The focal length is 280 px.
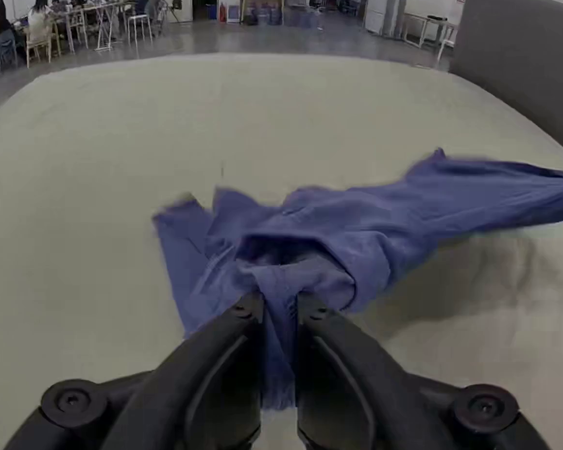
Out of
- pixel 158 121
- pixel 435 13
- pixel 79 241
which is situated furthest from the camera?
pixel 435 13

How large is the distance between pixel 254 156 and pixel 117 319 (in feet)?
0.986

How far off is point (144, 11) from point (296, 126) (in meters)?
4.850

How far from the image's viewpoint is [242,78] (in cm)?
68.2

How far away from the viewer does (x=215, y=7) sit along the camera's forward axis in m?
5.141

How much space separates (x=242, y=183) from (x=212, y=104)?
0.946 ft

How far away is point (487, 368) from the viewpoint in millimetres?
206

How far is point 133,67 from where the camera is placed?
756 millimetres

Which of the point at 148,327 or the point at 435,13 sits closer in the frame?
the point at 148,327

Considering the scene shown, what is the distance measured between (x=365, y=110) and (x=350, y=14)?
26.921 ft

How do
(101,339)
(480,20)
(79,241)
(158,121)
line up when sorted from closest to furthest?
(101,339)
(79,241)
(158,121)
(480,20)

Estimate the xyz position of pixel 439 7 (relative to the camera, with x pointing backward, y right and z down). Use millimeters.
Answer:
(-5295, 4664, -6036)

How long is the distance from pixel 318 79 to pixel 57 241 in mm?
744

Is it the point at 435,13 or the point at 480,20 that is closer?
the point at 480,20

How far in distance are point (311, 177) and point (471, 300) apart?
268mm

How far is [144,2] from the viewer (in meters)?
3.140

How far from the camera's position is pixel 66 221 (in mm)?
293

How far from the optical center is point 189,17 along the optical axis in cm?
496.2

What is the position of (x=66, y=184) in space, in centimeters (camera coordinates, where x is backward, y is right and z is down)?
(-33.7, -32.9, -4.7)

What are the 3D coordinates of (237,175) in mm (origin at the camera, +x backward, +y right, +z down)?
(-384, -62, -70)

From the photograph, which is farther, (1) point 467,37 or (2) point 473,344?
(1) point 467,37

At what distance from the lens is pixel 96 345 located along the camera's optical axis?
0.202m

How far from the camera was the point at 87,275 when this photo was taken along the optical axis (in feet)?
0.815
